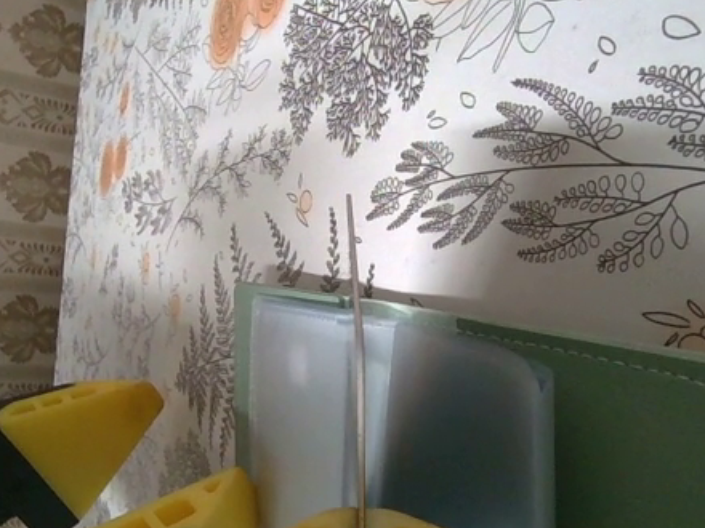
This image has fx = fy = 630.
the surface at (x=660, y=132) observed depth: 10.1 centimeters
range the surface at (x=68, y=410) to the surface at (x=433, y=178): 18.8 centimeters
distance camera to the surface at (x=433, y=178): 14.7 centimeters
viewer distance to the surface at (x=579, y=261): 11.2 centimeters
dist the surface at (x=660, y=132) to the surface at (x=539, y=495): 6.3 centimeters
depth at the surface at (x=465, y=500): 11.7 centimeters
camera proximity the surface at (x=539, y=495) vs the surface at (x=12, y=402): the surface at (x=539, y=495)
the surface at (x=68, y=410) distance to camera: 25.1 centimeters
